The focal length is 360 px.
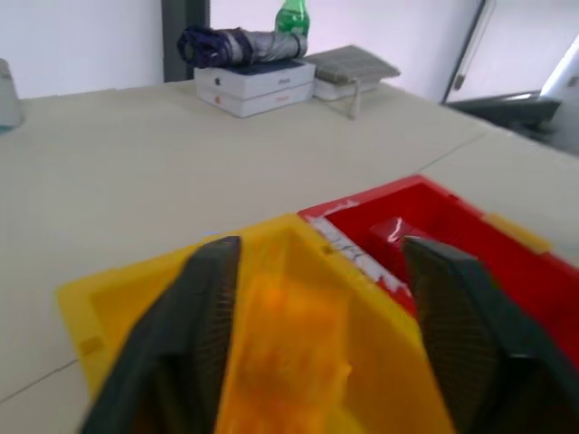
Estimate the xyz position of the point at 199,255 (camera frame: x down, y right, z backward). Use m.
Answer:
(0.008, -0.021, -0.081)

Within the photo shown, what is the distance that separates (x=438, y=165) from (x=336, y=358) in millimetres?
387

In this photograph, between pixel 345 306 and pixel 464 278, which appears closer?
pixel 464 278

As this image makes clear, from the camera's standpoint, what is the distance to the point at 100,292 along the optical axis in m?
0.151

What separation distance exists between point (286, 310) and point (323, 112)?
465mm

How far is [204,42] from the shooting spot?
0.461m

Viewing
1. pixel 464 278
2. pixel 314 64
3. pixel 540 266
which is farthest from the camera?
pixel 314 64

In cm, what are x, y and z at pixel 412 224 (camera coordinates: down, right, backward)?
(0.5, 9.8, -28.9)

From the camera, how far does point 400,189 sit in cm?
26.8

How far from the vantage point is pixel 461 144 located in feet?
1.907

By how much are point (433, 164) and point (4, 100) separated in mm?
519

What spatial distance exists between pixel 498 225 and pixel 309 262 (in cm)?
14.5

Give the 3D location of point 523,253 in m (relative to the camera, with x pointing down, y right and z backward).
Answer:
(0.023, 0.155, -0.238)

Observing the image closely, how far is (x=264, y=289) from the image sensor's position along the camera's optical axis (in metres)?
0.208

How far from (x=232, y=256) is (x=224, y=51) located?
1.518 ft

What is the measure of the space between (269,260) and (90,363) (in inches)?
3.98

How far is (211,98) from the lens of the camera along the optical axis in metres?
0.529

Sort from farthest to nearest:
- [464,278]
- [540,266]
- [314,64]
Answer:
1. [314,64]
2. [540,266]
3. [464,278]

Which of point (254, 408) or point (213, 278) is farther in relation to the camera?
point (254, 408)

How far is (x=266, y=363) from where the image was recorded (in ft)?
0.615

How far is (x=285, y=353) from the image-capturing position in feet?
0.620

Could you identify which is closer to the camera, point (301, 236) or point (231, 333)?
point (231, 333)

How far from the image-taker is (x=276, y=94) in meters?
0.561
